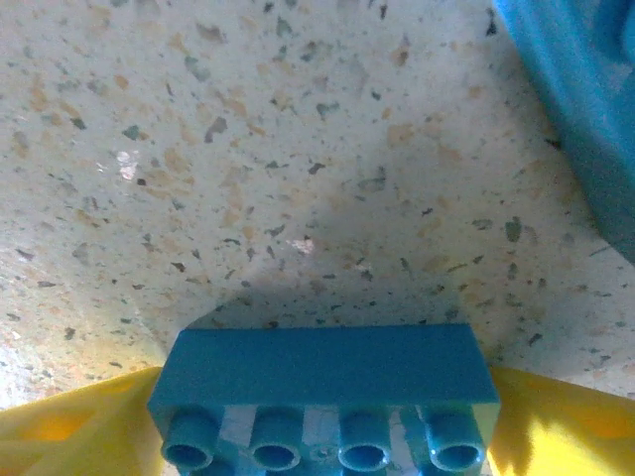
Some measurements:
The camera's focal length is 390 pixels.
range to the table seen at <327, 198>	6.8 cm
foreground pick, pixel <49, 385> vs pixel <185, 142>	Pixel <185, 142>
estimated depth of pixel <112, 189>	6.9 cm
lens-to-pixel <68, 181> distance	6.8 cm
